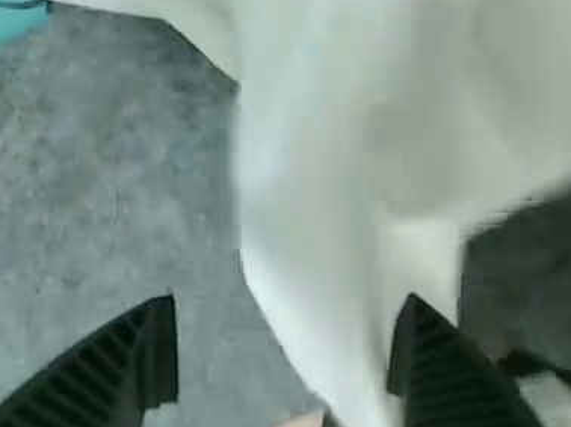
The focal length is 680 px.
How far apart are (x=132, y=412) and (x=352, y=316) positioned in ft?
0.173

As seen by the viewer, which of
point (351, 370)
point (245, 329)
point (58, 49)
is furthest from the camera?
point (245, 329)

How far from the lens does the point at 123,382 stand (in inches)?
4.13

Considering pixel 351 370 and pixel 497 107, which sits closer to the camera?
pixel 351 370

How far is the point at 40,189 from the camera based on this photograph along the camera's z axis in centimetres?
17.7

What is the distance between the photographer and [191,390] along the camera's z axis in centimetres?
20.2

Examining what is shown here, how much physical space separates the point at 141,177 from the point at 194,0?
0.050 m

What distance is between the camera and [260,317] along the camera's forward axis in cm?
19.6

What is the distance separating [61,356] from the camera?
0.107 meters

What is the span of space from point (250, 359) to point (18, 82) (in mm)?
101

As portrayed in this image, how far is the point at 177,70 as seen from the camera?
169 millimetres

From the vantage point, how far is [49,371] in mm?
103

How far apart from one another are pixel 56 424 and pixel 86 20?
10.5cm

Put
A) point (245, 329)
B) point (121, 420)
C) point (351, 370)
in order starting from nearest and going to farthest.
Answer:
point (121, 420), point (351, 370), point (245, 329)

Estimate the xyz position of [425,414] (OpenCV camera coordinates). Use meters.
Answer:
(0.019, 0.028, 0.098)

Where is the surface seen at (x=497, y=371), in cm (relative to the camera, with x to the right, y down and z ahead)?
(3.1, 2.4, 10.6)

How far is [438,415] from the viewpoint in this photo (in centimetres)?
9.8

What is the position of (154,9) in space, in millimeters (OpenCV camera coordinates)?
(-30, -47, 154)

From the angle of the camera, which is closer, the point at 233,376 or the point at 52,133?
the point at 52,133

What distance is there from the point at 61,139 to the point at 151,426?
0.093 m

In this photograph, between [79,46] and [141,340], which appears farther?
[79,46]

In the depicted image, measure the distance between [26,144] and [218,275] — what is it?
0.206ft

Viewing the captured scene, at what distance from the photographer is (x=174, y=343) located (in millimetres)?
123
